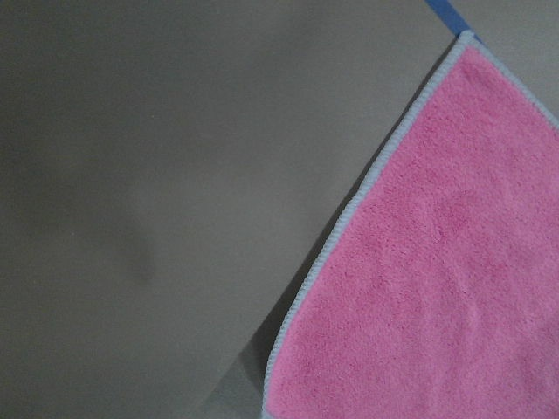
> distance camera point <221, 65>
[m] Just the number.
0.201
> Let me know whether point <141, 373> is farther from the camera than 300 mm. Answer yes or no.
no
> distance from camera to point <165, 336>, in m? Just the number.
0.212
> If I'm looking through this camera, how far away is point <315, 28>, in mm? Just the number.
210
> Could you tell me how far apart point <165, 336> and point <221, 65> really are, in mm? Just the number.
142
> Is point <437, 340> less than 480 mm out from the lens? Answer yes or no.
yes
